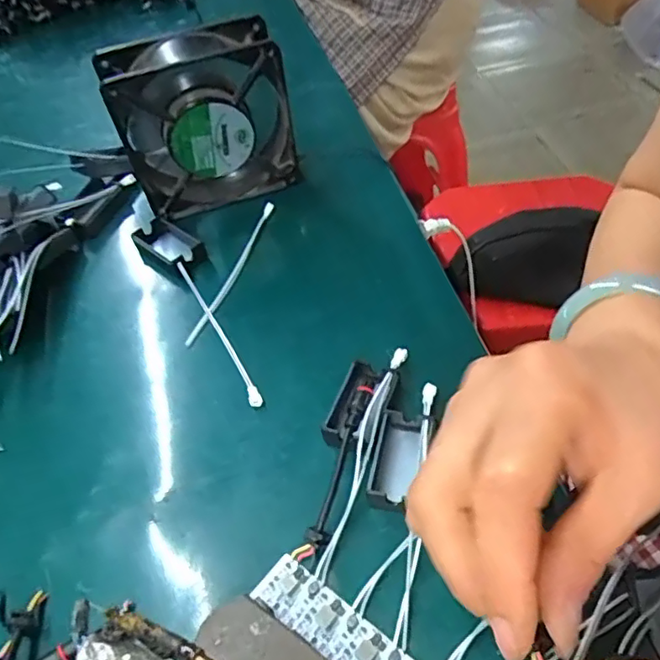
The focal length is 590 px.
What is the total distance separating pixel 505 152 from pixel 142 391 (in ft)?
5.509

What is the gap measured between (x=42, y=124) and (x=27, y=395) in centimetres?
38.1

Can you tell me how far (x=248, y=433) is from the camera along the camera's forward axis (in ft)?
1.131

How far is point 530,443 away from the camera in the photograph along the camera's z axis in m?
0.168

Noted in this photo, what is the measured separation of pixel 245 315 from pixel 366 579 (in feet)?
0.668

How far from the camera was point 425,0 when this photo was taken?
36.23 inches

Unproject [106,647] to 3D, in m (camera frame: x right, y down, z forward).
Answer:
(-0.060, 0.085, 0.155)

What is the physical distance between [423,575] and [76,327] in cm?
28.8

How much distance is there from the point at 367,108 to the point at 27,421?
2.627 ft

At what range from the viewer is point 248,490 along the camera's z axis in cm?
32.0

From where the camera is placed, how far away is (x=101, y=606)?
28.5cm

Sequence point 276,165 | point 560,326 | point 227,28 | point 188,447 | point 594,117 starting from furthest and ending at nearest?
point 594,117, point 276,165, point 227,28, point 188,447, point 560,326

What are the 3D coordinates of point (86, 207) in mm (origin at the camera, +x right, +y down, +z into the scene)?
(-188, -93, 473)

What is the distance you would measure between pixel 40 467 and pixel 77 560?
0.069m

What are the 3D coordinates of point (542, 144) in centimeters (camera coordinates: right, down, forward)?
(65.6, -56.5, 181.0)

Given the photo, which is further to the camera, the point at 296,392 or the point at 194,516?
the point at 296,392

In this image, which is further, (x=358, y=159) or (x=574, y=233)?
(x=574, y=233)

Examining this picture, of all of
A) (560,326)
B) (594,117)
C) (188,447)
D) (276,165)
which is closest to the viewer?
(560,326)

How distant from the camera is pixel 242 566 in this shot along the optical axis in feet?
0.947

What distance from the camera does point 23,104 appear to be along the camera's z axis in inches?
26.88

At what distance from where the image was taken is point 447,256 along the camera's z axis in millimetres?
720

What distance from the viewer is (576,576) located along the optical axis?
0.173 metres

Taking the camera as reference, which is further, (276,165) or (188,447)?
(276,165)
